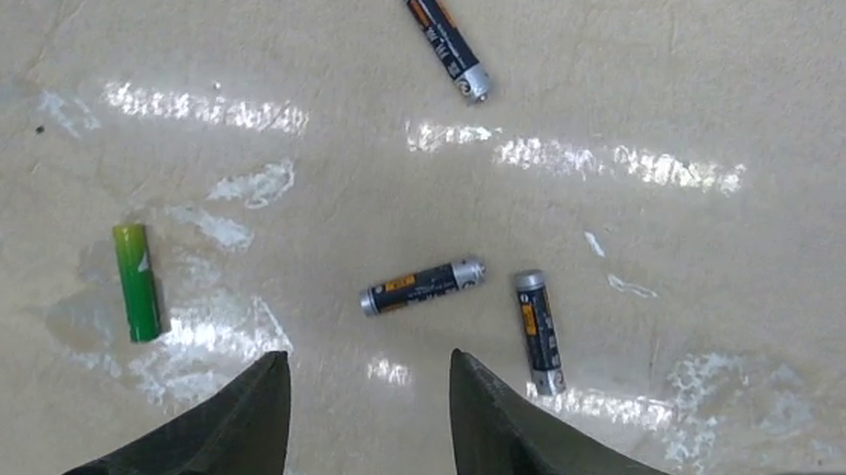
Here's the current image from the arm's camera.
In the camera's view, shifting the gripper which way, right or left, would widen the sideways gap to the small green cylinder at <127, 235>?

right

Would moving the small green cylinder at <127, 235> rightward in the camera view bring it horizontally closer to the battery at <441, 31>?

yes

